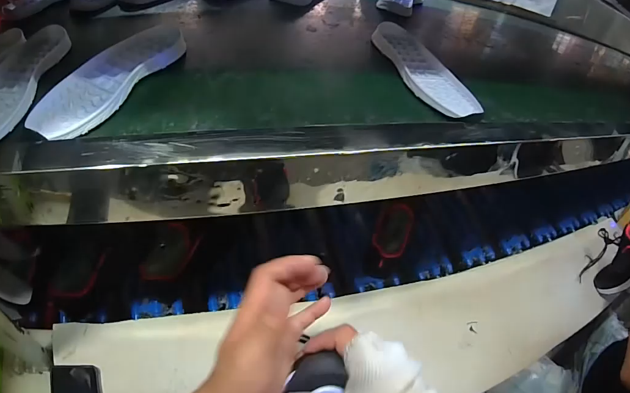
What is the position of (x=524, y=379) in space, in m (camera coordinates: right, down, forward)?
(0.503, 0.453, 0.724)

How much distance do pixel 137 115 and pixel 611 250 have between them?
103.1 centimetres

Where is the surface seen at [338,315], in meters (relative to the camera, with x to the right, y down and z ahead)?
(0.041, 0.202, 0.615)

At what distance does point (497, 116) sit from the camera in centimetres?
55.4

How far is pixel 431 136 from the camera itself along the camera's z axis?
449mm

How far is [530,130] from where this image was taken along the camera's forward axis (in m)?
0.526

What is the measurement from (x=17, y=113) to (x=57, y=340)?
35.6cm

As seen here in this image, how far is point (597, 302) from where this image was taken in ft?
2.434

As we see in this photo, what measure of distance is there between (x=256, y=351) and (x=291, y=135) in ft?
0.756

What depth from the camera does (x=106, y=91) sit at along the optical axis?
0.398 m

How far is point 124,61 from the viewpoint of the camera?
440mm

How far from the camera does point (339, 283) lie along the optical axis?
2.368 ft

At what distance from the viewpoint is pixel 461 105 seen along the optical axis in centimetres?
52.1

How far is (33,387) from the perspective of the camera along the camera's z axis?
39.2 cm

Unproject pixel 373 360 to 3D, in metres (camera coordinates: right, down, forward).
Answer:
(0.047, 0.129, 0.273)
